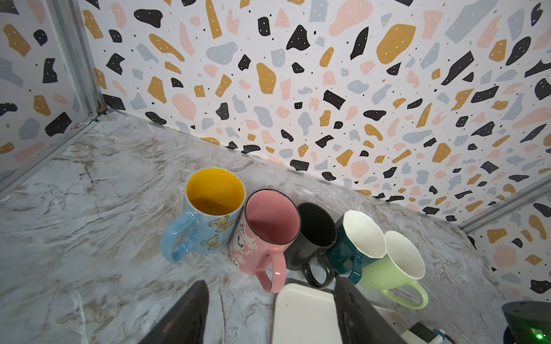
To shift the view from the pink mug @ (x=261, y=245) toward the green mug @ (x=399, y=269), should the camera pan left or right?
(A) left (B) right
B
To place a cup beside the butterfly mug @ (x=199, y=232) on the side away from the black mug @ (x=322, y=230), should it go right or left of the butterfly mug @ (x=199, y=232) in the image?
(A) right (B) left
B
As seen from the camera, a string stretched from the gripper to the green mug @ (x=399, y=269) would run in which direction, right or left?
(A) left (B) right
B
Which way would a fan aimed from the black mug @ (x=322, y=230) at the butterfly mug @ (x=199, y=232) push the air, left or right as seen by the camera?
(A) right (B) left
B
